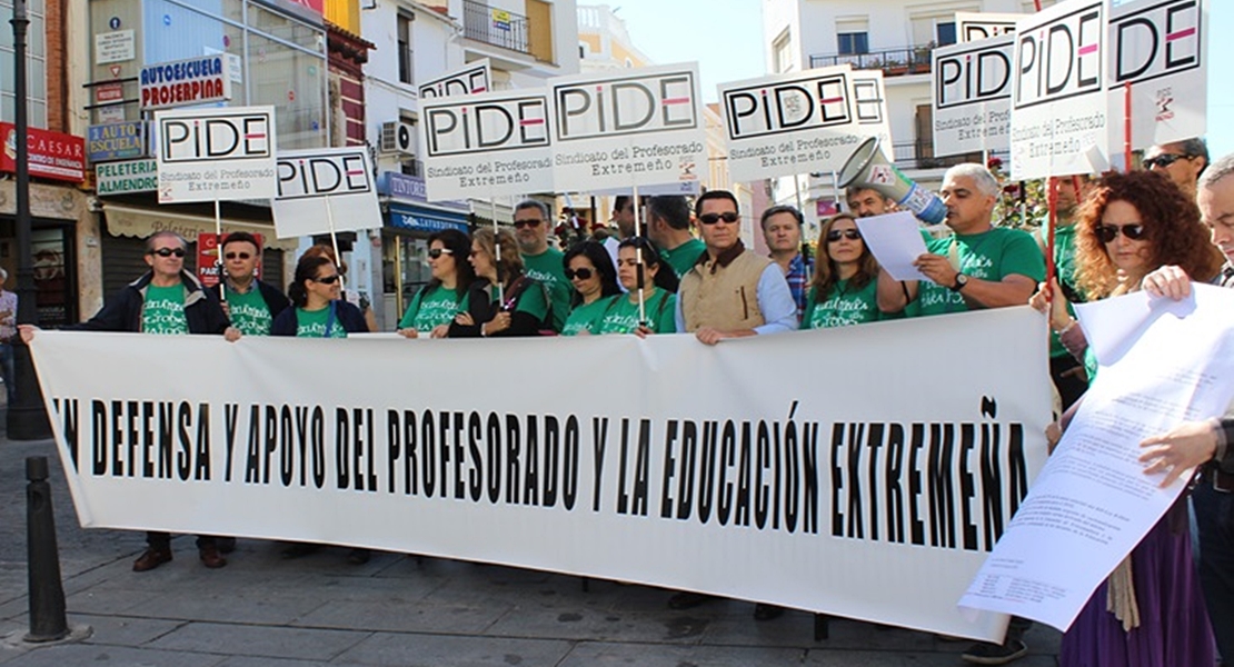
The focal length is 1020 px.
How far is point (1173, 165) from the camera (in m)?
4.516
